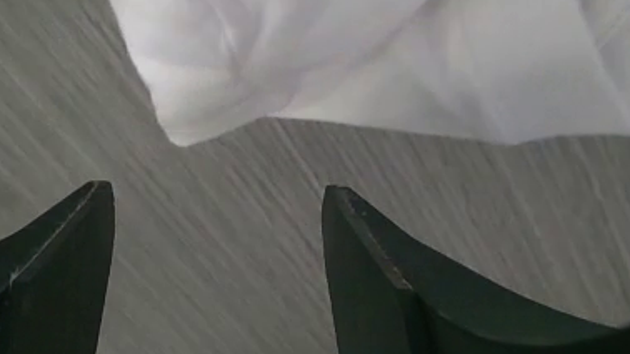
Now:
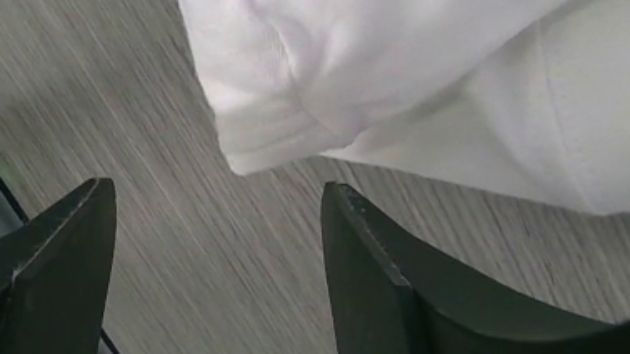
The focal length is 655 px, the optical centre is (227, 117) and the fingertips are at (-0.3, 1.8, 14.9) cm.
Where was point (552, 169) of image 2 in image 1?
[472, 110]
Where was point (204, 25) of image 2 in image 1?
[138, 8]
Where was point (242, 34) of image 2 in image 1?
[179, 13]
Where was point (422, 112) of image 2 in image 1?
[351, 70]
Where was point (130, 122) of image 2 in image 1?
[49, 101]
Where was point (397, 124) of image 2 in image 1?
[329, 82]
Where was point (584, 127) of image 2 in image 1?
[498, 71]
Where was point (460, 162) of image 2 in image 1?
[387, 110]
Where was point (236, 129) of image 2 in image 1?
[176, 104]
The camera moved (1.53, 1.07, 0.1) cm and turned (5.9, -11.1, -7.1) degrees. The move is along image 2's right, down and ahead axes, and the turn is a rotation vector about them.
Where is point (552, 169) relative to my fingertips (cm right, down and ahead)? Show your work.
Match in image 1: (472, 110)
Lens distortion: small
Without the rotation = (472, 110) rotated by (-5.9, 11.1, 7.1) degrees = (627, 222)
Parallax in x = 627 - 552 = 75 px
Pixels from centre = 627 - 227 = 400 px
Depth = (focal length · move right - pixels from centre · move ahead) / parallax = (655 · 1.53 - 400 · 0.1) / 75 = (1002.15 - 40) / 75 = 962.15 / 75 = 12.8 cm
Right of the camera = (x - centre x) · depth / focal length = (552 - 227) · 12.8 / 655 = 6.4 cm
Down from the camera = (y - centre y) · depth / focal length = (169 - 117) · 12.8 / 655 = 1.0 cm
From the fingertips = (right, down, depth) - fingertips = (6.4, 1.0, 12.8) - (-0.3, 1.8, 14.9) = (6.7, -0.8, -2.1) cm
Between the fingers? no
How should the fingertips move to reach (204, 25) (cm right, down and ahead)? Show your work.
Match in image 1: (138, 8)
Lens distortion: small
Without the rotation = (138, 8) rotated by (-5.9, 11.1, 7.1) degrees = (275, 75)
Parallax in x = 275 - 204 = 71 px
Pixels from centre = 275 - 227 = 48 px
Depth = (focal length · move right - pixels from centre · move ahead) / parallax = (655 · 1.53 - 48 · 0.1) / 71 = (1002.15 - 4.8) / 71 = 997.35 / 71 = 14.0 cm
Right of the camera = (x - centre x) · depth / focal length = (204 - 227) · 14.0 / 655 = -0.5 cm
Down from the camera = (y - centre y) · depth / focal length = (25 - 117) · 14.0 / 655 = -2.0 cm
From the fingertips = (right, down, depth) - fingertips = (-0.5, -2.0, 14.0) - (-0.3, 1.8, 14.9) = (-0.2, -3.8, -0.9) cm
Between the fingers? no
